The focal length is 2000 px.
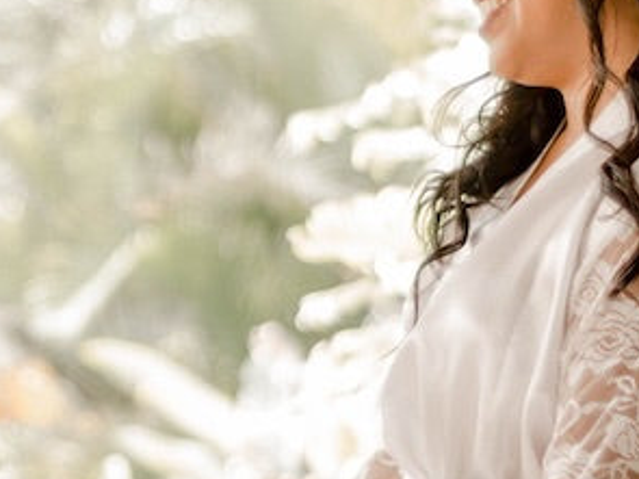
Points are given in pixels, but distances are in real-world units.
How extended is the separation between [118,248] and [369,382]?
213 centimetres

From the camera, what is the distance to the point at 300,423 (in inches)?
255

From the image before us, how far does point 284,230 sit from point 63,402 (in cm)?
103

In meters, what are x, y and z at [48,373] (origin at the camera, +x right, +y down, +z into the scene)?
(-0.99, 0.49, 7.29)

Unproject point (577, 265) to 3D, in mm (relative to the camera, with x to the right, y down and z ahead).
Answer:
(205, 21, 1630)

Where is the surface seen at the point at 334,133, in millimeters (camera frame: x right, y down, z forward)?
(49, -349, 6601)

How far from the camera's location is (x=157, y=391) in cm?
711

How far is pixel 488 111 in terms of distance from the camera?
2067mm

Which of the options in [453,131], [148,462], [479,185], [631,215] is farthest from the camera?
[148,462]

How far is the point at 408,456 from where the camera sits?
5.80ft

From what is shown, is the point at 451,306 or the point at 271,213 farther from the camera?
the point at 271,213

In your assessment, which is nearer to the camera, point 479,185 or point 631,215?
point 631,215

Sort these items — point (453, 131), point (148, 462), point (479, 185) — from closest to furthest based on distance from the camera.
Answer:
point (479, 185)
point (453, 131)
point (148, 462)

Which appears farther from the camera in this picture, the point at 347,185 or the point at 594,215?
the point at 347,185

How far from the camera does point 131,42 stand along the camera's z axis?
756cm

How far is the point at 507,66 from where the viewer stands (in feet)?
5.91

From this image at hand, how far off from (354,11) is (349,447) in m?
2.39

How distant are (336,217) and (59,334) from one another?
2.17 metres

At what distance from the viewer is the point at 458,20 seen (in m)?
5.78

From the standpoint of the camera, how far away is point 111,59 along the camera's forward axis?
24.7 feet

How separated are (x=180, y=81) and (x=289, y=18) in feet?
1.54

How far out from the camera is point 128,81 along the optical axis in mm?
7518

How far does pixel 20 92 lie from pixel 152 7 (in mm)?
595
